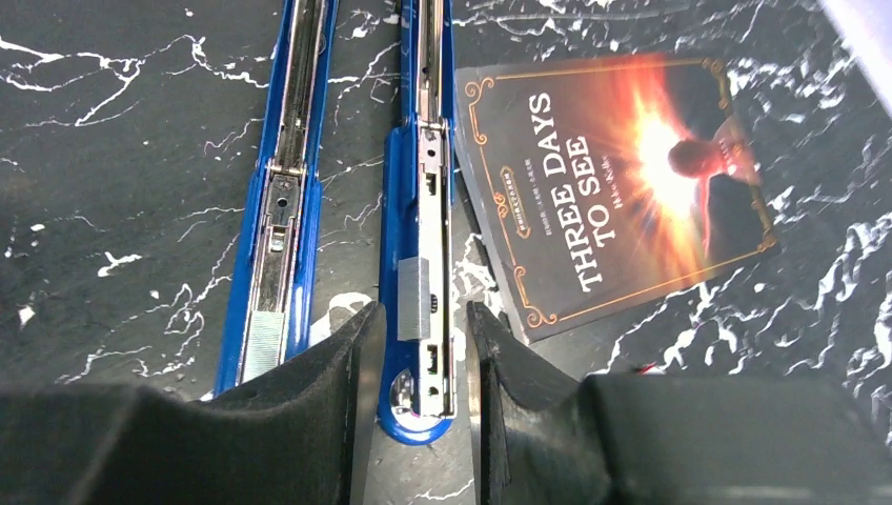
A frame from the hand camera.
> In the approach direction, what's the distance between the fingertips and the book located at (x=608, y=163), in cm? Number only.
12.9
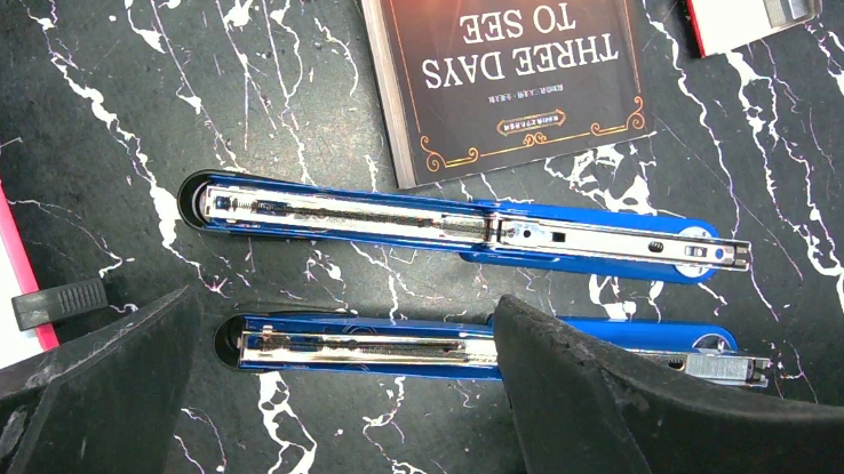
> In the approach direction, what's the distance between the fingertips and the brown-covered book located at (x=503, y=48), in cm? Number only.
14.7
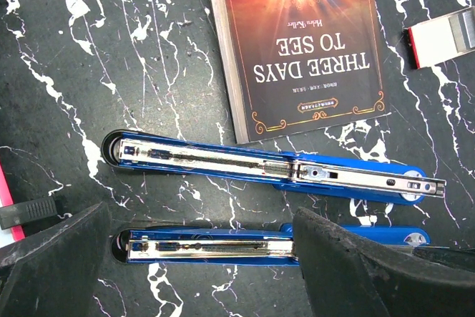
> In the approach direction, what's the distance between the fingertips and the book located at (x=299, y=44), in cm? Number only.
15.7
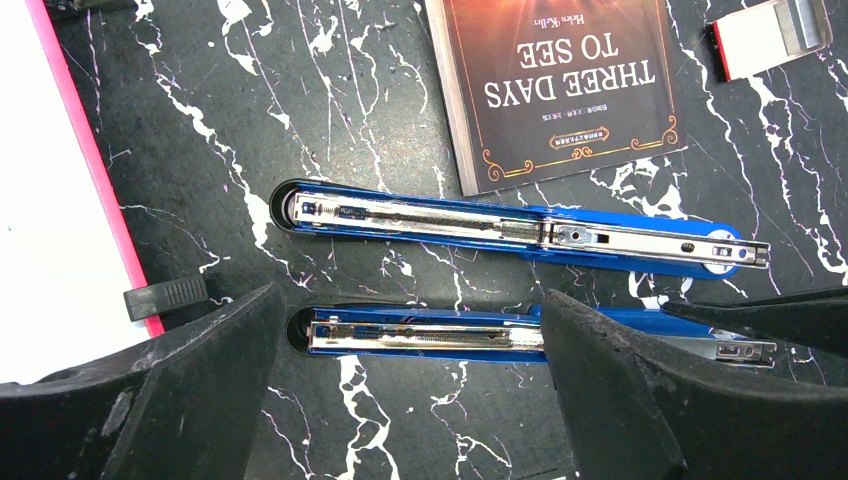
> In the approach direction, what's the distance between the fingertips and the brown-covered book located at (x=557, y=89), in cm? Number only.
14.0
